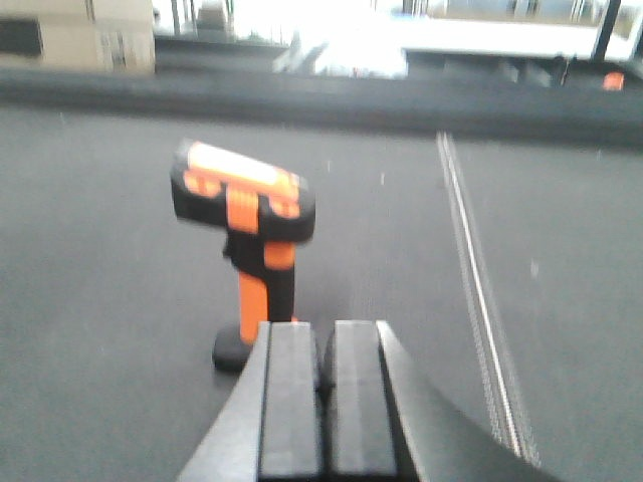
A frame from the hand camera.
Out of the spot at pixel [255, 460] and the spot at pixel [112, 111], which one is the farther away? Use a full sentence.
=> Of the spot at pixel [255, 460] and the spot at pixel [112, 111], the one sitting further away is the spot at pixel [112, 111].
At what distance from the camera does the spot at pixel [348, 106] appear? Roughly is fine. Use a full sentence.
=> Looking through the camera, the spot at pixel [348, 106] is about 37 inches away.
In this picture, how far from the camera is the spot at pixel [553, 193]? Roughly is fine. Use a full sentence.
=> Judging by eye, the spot at pixel [553, 193] is 29 inches from the camera.
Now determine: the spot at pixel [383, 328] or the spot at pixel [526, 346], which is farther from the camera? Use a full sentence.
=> Of the spot at pixel [383, 328] and the spot at pixel [526, 346], the camera is farther from the spot at pixel [526, 346].
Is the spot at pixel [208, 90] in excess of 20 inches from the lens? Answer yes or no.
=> Yes.
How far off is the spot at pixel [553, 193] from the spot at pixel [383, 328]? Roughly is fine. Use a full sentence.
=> The straight-line distance between the spot at pixel [383, 328] and the spot at pixel [553, 193] is 28 inches.
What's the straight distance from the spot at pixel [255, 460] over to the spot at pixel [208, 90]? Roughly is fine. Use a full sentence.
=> From the spot at pixel [255, 460] to the spot at pixel [208, 90] it is 38 inches.
